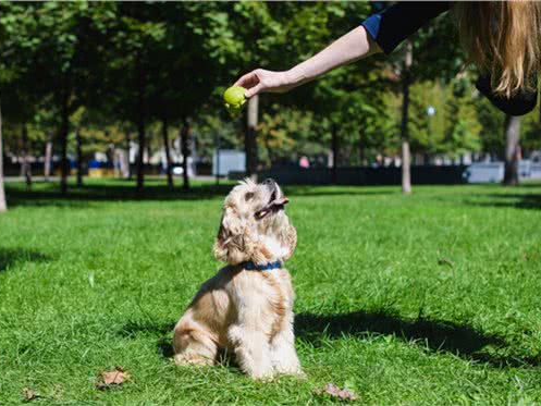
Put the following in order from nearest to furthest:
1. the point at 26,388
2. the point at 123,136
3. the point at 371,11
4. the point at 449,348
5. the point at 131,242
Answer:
the point at 26,388, the point at 449,348, the point at 131,242, the point at 371,11, the point at 123,136

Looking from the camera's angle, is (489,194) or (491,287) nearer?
(491,287)

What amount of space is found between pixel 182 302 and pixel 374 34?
120 inches

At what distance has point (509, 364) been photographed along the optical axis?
4.45 meters

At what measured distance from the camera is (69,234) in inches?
448

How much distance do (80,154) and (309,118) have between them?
21319 millimetres

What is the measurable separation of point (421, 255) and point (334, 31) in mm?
20558

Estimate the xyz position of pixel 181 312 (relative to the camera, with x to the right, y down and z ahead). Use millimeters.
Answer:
(-693, 854, 5901)

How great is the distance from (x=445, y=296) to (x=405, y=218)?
7.67m

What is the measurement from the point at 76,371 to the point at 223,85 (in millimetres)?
23973

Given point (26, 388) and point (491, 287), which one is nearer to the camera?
point (26, 388)

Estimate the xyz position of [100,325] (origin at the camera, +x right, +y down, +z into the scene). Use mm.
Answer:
(-1193, 864, 5352)

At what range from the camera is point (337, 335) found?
5.11 m

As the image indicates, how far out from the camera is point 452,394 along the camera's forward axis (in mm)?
3839

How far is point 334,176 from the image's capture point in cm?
4463

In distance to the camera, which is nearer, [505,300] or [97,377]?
[97,377]

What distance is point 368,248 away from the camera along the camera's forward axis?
29.9ft

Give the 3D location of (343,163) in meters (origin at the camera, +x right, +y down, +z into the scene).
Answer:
(7.66, -4.11, 79.25)

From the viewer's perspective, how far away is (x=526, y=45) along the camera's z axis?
3646 millimetres

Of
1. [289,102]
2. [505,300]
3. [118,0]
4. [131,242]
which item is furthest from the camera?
[289,102]

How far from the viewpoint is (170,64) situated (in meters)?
25.7

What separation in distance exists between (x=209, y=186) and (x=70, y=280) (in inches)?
1237

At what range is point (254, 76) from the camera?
422cm
